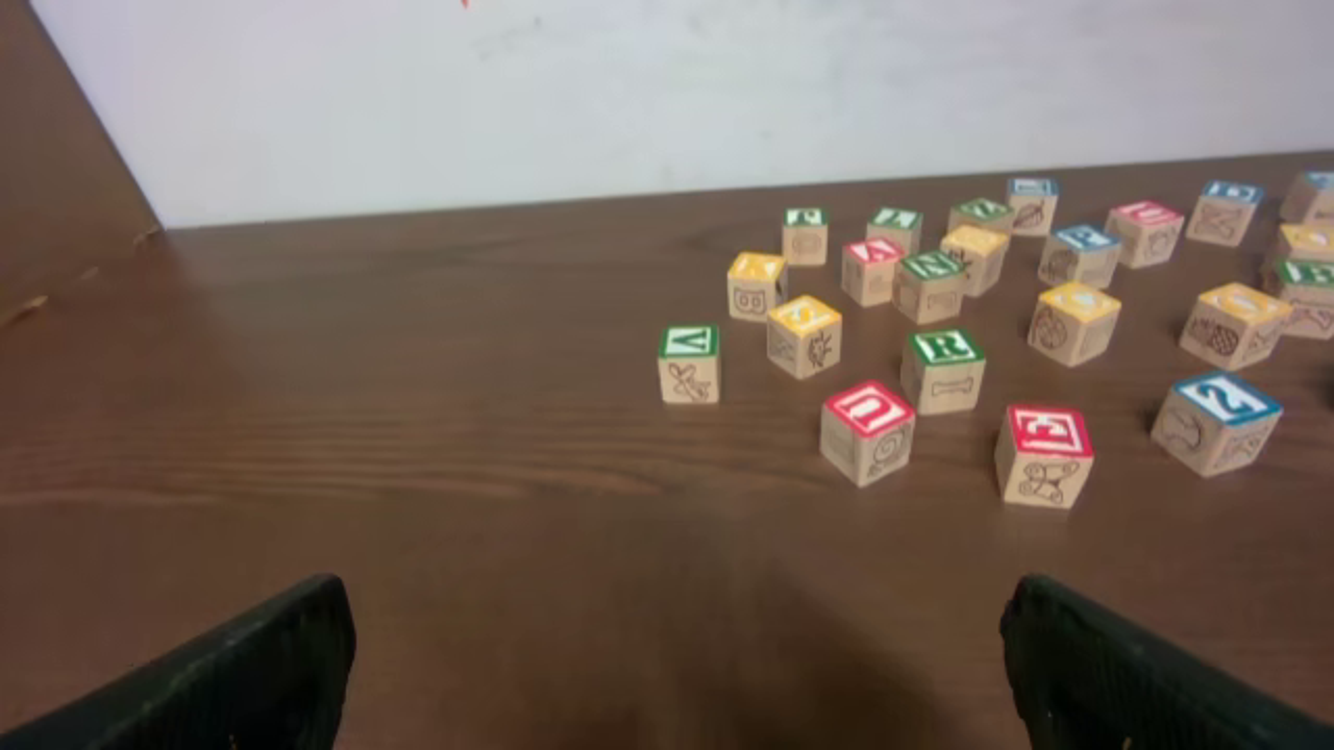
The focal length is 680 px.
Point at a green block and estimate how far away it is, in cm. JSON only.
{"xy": [688, 340], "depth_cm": 35.5}
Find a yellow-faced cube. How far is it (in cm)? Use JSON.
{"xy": [1076, 313], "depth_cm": 34.3}
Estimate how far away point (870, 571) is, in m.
0.269
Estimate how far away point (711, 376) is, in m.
0.350
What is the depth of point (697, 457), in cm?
33.0
